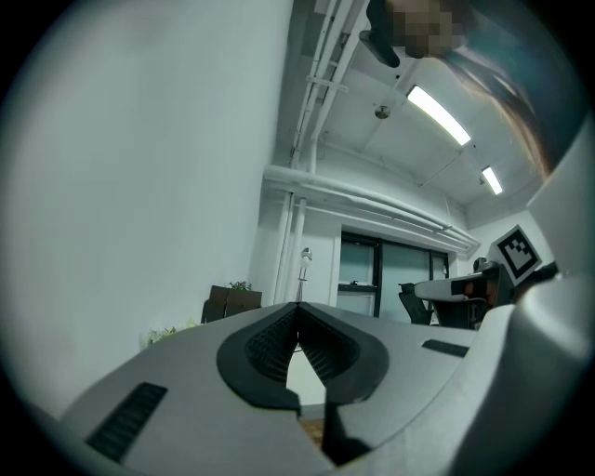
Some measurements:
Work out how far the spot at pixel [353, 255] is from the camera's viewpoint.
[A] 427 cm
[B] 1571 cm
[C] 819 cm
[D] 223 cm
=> D
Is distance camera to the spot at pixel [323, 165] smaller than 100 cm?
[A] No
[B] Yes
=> A
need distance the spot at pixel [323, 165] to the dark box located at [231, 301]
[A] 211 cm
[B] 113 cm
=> A
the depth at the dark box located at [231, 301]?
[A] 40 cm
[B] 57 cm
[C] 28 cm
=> B
